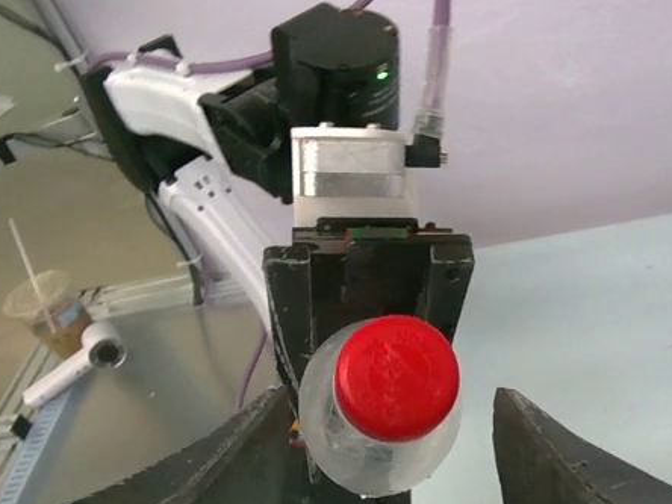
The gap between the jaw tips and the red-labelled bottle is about 0.006 m.
